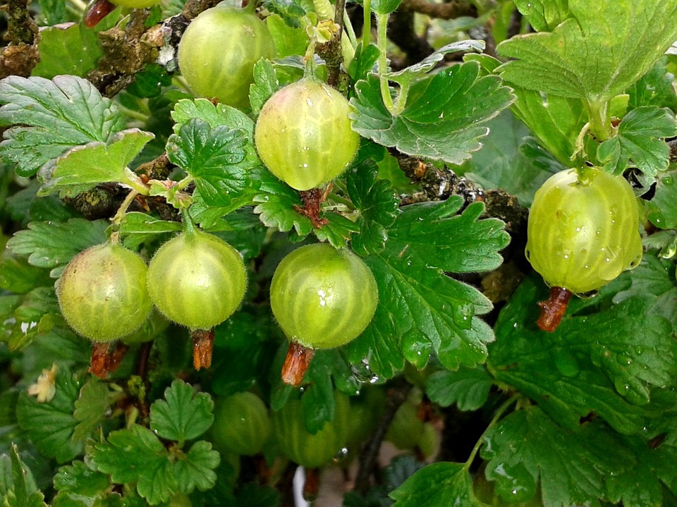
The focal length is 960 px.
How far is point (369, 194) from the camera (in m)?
0.163
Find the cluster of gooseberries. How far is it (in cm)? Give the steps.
Pixel: (163, 284)
Opposite edges: (59, 304), (245, 276)
Apparent size = sqrt((245 - 59)^2 + (304 - 276)^2) = 188 px
Actual size ≈ 3.2 cm
Distance = focal length * actual size / apparent size = 960 * 3.2 / 188 = 16.3 cm
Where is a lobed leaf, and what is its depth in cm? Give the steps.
Pixel: (430, 289)
Opposite edges: (389, 376), (461, 199)
Apparent size = sqrt((461 - 389)^2 + (376 - 199)^2) = 191 px
Actual size ≈ 3.4 cm
Distance = focal length * actual size / apparent size = 960 * 3.4 / 191 = 17.1 cm
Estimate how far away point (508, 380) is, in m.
0.196
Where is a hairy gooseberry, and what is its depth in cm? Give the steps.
Pixel: (583, 231)
Opposite edges: (555, 326), (601, 170)
Apparent size = sqrt((601 - 555)^2 + (326 - 170)^2) = 163 px
Actual size ≈ 2.8 cm
Distance = focal length * actual size / apparent size = 960 * 2.8 / 163 = 16.5 cm
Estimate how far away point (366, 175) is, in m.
0.162
